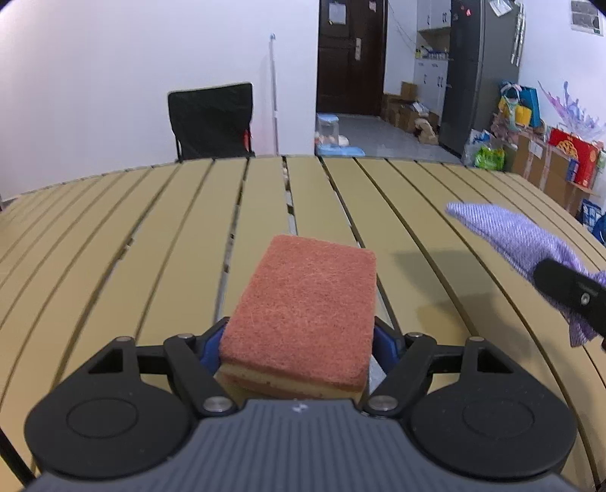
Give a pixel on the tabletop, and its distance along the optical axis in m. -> (152, 235), 0.27 m
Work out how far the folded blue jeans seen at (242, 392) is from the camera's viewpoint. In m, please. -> Not visible
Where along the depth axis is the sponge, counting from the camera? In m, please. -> About 0.13 m
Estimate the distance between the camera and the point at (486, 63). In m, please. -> About 1.65 m
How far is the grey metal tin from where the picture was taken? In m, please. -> Not found
